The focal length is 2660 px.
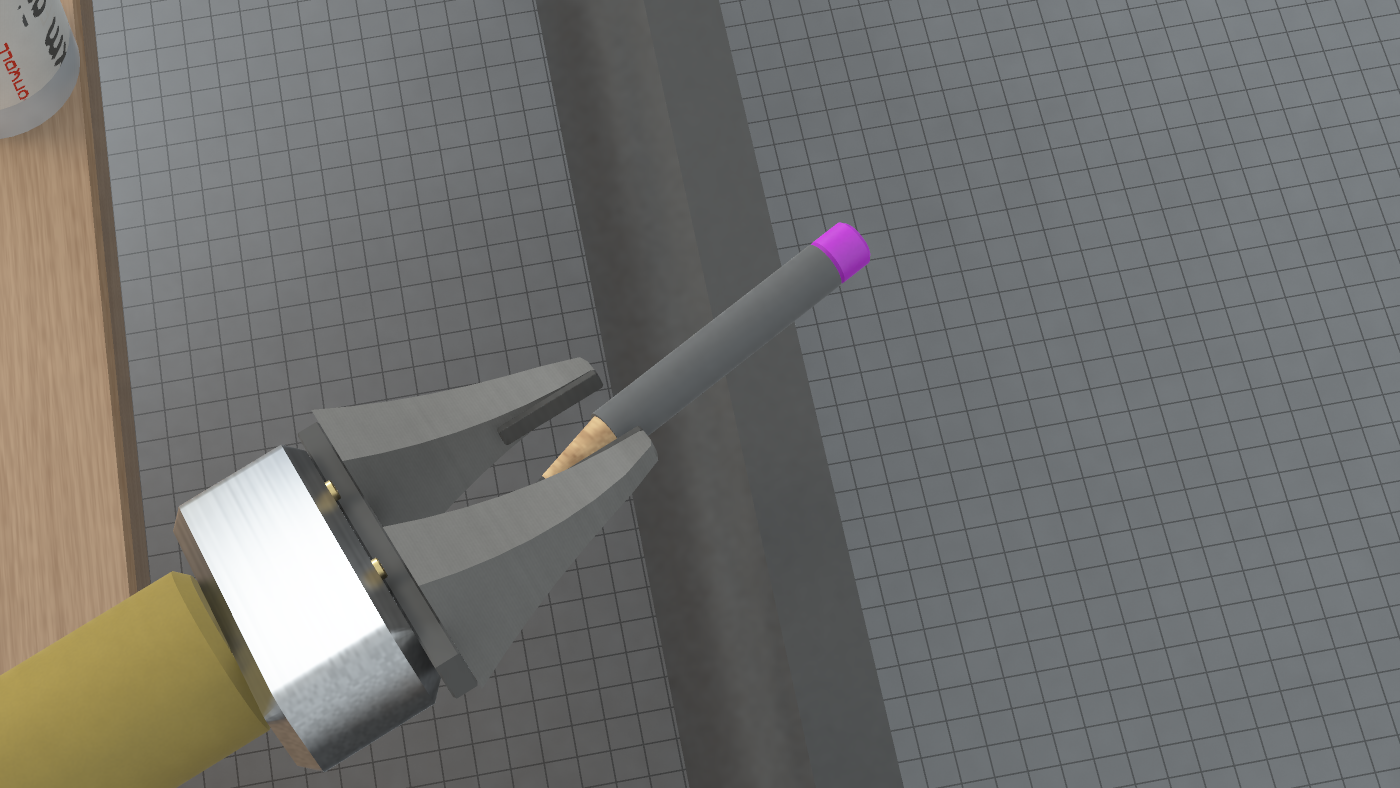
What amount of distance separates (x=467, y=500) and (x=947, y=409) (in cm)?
26.6

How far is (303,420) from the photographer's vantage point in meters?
1.460

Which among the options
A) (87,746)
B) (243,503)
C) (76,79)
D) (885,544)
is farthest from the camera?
(885,544)

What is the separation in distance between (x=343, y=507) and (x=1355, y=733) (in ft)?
2.887

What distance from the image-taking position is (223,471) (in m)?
1.446

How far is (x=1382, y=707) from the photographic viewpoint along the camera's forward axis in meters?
1.370

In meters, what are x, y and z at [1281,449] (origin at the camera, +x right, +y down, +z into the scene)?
(0.315, 0.030, 1.440)

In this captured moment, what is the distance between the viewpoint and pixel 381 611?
0.561m

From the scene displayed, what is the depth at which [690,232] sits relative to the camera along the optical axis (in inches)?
27.45

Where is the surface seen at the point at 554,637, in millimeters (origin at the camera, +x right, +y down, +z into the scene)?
(-77, 128, 1397)

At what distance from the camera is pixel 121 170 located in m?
1.538

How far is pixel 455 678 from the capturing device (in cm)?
55.5

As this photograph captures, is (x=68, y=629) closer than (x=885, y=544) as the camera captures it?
Yes

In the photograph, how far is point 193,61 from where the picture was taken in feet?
5.158

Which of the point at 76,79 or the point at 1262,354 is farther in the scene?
the point at 1262,354

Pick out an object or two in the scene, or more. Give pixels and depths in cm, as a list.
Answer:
- marker (723, 343): 60.0 cm

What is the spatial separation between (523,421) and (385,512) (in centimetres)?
3.8

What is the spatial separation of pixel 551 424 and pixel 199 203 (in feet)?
0.826
